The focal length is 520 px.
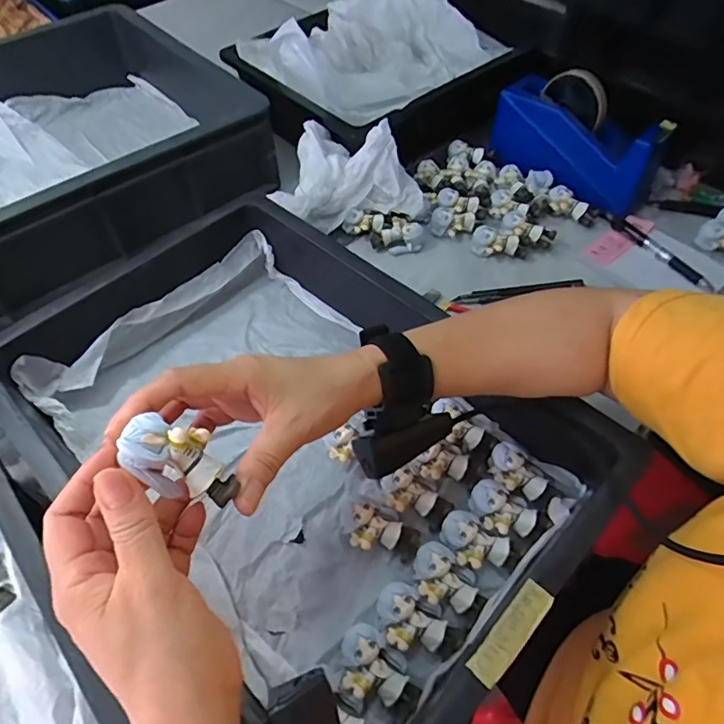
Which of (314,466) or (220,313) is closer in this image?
(314,466)

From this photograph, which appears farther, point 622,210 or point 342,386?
point 622,210

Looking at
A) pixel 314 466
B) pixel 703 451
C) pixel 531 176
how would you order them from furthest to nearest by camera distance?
1. pixel 531 176
2. pixel 314 466
3. pixel 703 451

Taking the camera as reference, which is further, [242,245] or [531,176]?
[531,176]

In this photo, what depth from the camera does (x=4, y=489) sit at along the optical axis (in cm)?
35.3

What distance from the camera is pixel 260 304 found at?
573 mm

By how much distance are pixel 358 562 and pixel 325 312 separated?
262 mm

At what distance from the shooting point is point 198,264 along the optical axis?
1.765ft

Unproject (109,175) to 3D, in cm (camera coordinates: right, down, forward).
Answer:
(-26.3, -19.4, 53.8)

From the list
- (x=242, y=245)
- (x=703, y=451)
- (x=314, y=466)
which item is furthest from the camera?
(x=242, y=245)

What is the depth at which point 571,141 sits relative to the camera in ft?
1.881

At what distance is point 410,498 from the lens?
1.353ft

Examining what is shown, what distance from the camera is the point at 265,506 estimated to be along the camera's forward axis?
0.435m

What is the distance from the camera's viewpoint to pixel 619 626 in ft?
1.048

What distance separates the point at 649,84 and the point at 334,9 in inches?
17.67

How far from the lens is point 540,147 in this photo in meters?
0.605

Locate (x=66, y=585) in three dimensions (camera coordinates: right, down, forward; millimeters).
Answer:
(-128, 97, 224)

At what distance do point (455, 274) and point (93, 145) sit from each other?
0.573 metres

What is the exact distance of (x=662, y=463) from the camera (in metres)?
0.350

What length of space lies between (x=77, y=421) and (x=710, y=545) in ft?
1.574

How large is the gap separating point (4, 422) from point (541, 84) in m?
0.644

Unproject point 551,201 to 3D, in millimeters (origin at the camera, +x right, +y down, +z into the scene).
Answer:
(224, -189, 608)

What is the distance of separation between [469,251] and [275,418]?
0.390m
